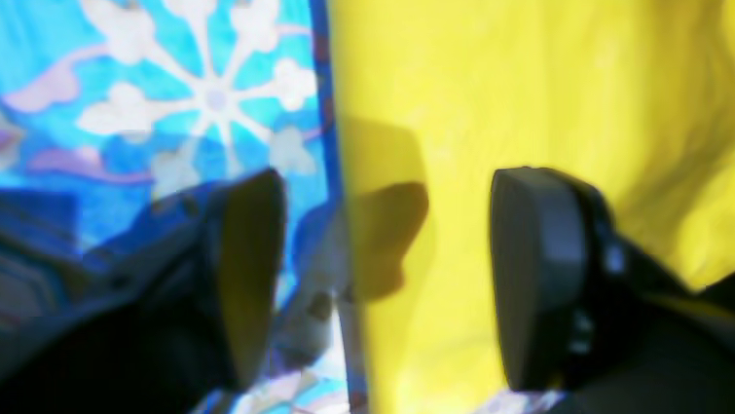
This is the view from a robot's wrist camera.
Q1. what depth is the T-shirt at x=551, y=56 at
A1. 18.3 cm

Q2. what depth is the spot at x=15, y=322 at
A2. 11.7 cm

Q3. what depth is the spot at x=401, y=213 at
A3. 15.6 cm

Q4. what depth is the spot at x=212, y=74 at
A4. 13.5 cm

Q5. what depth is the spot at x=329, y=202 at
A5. 15.6 cm

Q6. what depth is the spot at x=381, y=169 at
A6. 15.2 cm

